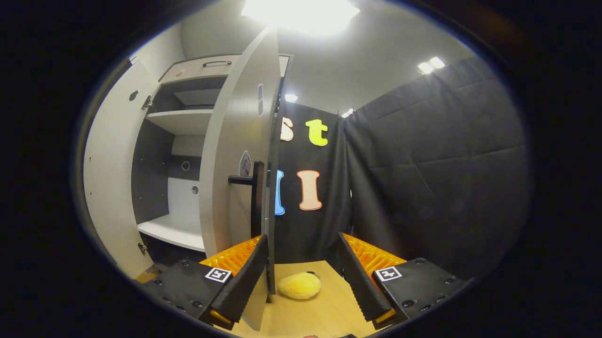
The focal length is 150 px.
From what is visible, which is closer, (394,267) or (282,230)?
(394,267)

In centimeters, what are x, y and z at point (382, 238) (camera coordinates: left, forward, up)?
(-50.7, 74.2, -46.9)

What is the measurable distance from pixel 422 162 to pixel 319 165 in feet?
2.373

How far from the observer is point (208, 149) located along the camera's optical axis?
124 millimetres

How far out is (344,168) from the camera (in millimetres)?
1149

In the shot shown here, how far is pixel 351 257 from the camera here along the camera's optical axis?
0.099 meters

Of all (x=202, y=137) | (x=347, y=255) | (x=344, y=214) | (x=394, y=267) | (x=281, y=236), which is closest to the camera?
(x=394, y=267)

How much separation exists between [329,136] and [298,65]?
1295 mm

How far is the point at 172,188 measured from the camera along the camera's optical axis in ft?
1.835

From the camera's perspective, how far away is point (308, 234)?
971 mm

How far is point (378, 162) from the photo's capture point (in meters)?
0.884

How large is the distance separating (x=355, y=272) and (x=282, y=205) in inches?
35.54

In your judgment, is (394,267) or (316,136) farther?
(316,136)

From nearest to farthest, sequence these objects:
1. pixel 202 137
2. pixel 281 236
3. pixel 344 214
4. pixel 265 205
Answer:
pixel 265 205 < pixel 202 137 < pixel 281 236 < pixel 344 214

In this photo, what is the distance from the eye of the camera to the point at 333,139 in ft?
4.048

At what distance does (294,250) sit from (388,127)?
1132mm

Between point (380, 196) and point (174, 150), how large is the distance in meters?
1.231

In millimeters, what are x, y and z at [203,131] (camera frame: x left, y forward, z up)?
(446, 565, 214)

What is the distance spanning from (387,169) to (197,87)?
1115 mm

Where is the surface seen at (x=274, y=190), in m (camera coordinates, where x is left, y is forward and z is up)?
(0.065, 0.384, -0.056)

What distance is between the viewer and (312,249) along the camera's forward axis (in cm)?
95.3

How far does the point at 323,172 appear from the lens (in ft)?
3.665

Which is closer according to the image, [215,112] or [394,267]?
[394,267]
